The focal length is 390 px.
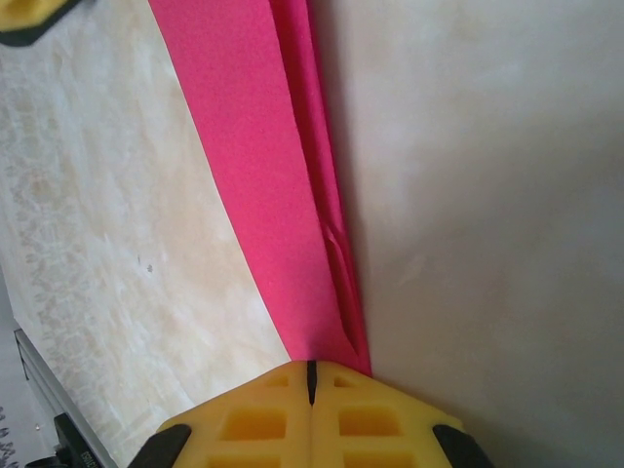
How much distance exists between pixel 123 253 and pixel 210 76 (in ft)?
0.36

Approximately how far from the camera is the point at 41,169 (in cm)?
23.9

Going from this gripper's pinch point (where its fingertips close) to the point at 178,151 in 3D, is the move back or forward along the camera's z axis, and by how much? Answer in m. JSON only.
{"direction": "forward", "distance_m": 0.026}

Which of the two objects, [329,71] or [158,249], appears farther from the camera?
[158,249]

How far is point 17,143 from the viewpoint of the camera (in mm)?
270

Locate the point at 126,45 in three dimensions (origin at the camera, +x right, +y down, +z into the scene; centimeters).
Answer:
(-6.2, -6.5, 12.7)

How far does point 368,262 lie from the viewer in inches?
3.06

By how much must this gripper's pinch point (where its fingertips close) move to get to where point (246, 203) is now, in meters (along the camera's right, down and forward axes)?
(-0.017, -0.044, 0.002)

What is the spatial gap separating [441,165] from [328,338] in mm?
47

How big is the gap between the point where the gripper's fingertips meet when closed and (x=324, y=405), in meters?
0.02

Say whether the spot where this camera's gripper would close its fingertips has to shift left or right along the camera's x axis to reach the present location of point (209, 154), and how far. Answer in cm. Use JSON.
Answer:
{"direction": "left", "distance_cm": 2.8}

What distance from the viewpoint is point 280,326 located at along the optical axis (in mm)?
99

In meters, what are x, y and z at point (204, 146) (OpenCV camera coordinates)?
(-0.029, -0.024, 0.102)

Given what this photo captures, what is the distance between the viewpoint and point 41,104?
0.686 ft

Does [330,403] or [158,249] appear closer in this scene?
[330,403]

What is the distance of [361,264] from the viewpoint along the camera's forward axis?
79 mm

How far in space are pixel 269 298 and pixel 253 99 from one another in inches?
1.91

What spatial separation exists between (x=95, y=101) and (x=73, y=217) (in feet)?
0.28

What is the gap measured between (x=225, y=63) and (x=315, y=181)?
0.117 feet

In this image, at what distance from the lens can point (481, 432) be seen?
0.07 metres

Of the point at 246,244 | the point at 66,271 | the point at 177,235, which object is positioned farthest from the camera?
the point at 66,271

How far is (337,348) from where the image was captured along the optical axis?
8.7 cm

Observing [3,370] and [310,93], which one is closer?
[310,93]

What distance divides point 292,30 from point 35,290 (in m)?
0.38

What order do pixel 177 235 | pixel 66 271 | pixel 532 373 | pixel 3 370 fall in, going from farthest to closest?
pixel 3 370, pixel 66 271, pixel 177 235, pixel 532 373

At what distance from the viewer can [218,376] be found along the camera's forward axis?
0.440ft

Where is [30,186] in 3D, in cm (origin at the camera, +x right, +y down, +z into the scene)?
(-19.9, -3.6, 26.8)
